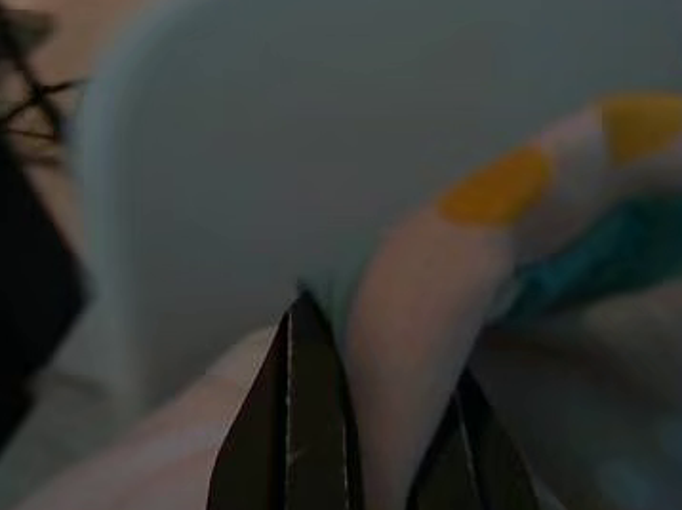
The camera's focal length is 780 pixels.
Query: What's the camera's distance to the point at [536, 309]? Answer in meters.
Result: Looks like 0.094m.
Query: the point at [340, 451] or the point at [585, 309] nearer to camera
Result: The point at [340, 451], by the look of it.
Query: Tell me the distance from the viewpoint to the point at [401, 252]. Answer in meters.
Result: The point at [401, 252] sits about 0.084m away.
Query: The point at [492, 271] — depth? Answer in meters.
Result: 0.080m.
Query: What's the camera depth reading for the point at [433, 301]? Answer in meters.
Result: I'd estimate 0.080m.
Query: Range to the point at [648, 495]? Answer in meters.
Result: I'd say 0.099m.
